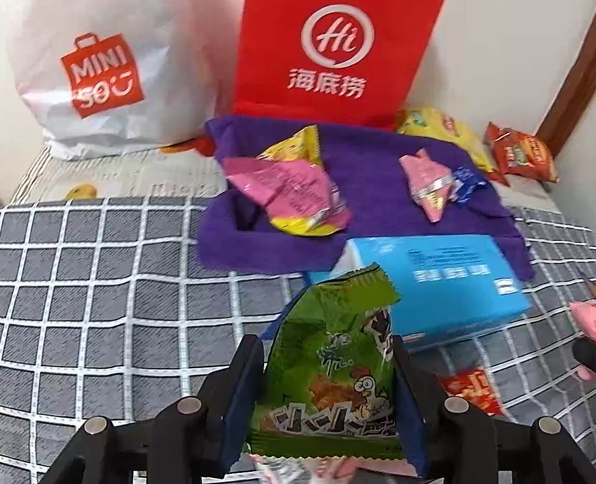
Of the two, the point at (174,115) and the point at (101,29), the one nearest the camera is the point at (101,29).
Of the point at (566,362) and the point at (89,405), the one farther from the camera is the point at (566,362).
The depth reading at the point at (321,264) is 10.8 inches.
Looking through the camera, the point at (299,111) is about 15.8 inches away.
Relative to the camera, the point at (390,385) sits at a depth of 3.6 inches.
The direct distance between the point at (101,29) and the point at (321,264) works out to 12.7 inches.
